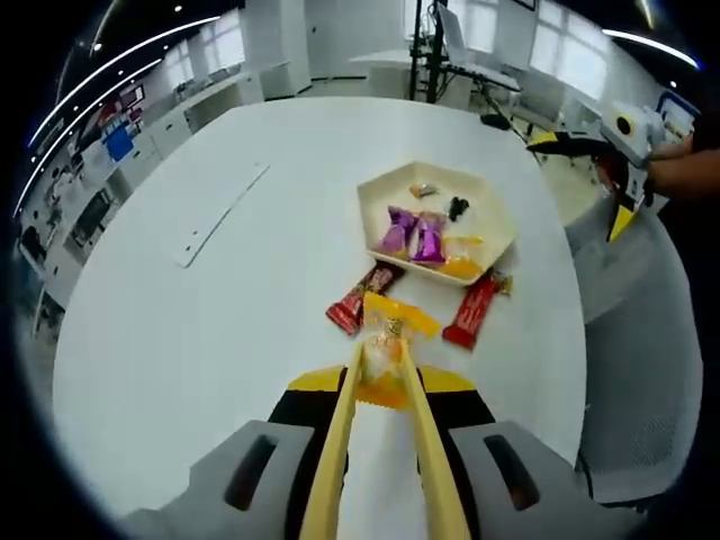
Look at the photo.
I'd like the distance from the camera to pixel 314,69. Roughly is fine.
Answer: 136 inches or so.
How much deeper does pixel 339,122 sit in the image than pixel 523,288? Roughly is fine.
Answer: About 11 inches further away.
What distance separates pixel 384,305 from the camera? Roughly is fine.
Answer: Close to 6 inches.
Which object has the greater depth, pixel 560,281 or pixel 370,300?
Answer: Pixel 560,281, it's more distant.
